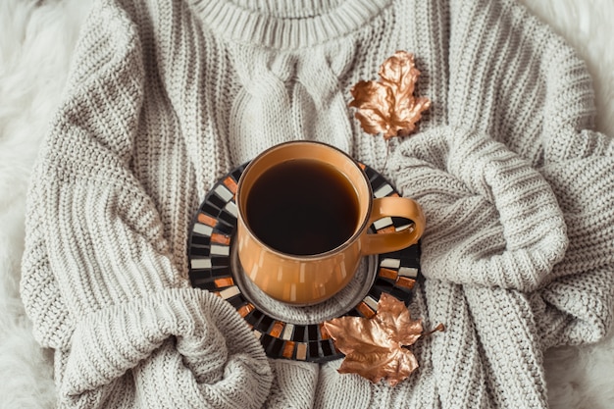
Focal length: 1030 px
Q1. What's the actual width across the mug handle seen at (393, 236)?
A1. 0.037 meters

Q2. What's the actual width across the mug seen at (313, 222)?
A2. 0.125 meters

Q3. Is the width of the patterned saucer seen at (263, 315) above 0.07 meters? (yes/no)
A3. Yes

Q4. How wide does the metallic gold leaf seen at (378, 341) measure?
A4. 0.075 meters

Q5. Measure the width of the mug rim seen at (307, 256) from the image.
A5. 0.087 meters

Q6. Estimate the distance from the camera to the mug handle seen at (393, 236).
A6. 0.698 meters

